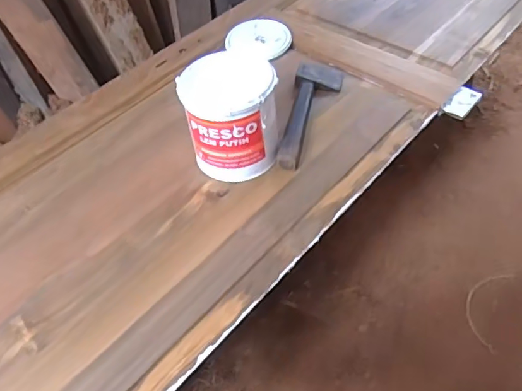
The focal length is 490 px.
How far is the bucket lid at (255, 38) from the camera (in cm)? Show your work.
Edges: (230, 29), (291, 45)
Physical size ≈ 17.0 cm
Apparent size = √((291 - 230)² + (45 - 29)²) = 63 px
Depth = focal length · physical size / apparent size = 490 · 17.0 / 63 = 132.2 cm
